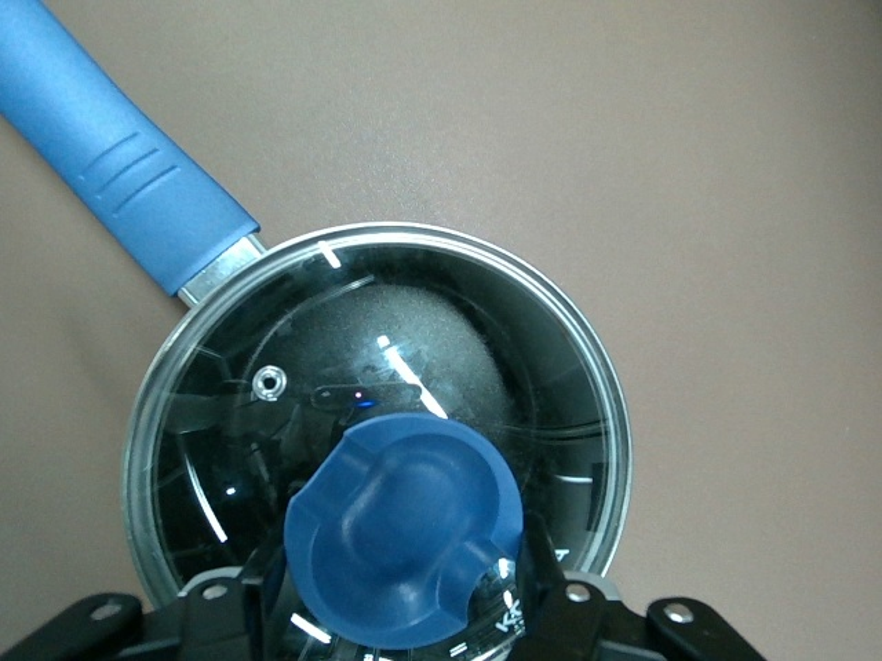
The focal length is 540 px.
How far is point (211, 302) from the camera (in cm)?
17.1
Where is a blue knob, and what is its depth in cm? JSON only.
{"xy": [407, 530], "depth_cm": 13.8}
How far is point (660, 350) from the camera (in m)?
0.287
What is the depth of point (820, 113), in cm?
29.9
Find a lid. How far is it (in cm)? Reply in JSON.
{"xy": [455, 317], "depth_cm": 21.7}
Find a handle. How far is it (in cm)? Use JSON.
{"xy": [132, 172], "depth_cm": 16.1}
